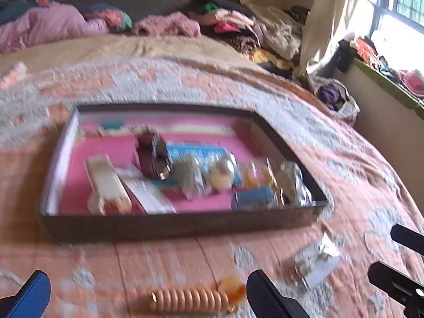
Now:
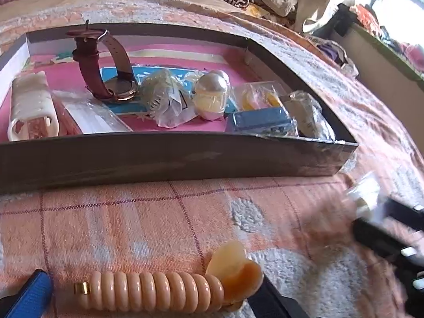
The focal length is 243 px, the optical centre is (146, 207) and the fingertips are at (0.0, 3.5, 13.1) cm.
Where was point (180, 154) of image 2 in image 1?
[203, 222]
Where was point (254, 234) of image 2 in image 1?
[247, 269]
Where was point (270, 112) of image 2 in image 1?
[260, 190]
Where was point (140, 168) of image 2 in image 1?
[179, 230]
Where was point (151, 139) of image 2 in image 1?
[186, 216]
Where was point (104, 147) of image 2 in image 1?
[160, 220]
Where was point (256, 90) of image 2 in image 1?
[255, 166]
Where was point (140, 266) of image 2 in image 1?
[181, 287]
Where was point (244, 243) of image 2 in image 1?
[241, 274]
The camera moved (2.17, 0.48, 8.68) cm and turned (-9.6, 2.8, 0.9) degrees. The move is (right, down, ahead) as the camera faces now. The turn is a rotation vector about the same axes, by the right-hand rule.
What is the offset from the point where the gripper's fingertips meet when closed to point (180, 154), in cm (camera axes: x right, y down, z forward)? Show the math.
Same point in image 1: (203, 222)
Lens distortion: small
With the camera's turn undone = (203, 222) rotated by (9.6, -2.8, -0.9) degrees = (191, 180)
Disparity in y = 180 - 154 = 26 px
Pixels from centre = 180 - 207 = -27 px
Depth = (focal length × move down - pixels from centre × move ahead) / disparity = (243 × 0.48 - (-27) × 8.68) / 26 = (116.64 - (-234.36)) / 26 = 351 / 26 = 13.5 cm
Right of the camera = (x - centre x) × depth / focal length = (180 - 146) × 13.5 / 243 = 1.9 cm
Down from the camera = (y - centre y) × depth / focal length = (154 - 207) × 13.5 / 243 = -2.9 cm
Offset = (right, down, depth) - fingertips = (1.9, -2.9, 13.5) - (0.0, 3.5, 13.1) = (1.9, -6.4, 0.4) cm
Between the fingers? no
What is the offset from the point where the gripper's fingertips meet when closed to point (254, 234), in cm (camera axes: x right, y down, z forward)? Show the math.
Same point in image 1: (247, 269)
Lens distortion: too large to triangulate
Estimated depth ≈ 12.8 cm
Right of the camera ≈ 6.1 cm
Down from the camera ≈ 1.5 cm
Offset = (right, down, depth) - fingertips = (6.1, 1.5, 12.8) - (0.0, 3.5, 13.1) = (6.1, -2.0, -0.3) cm
Between the fingers? no
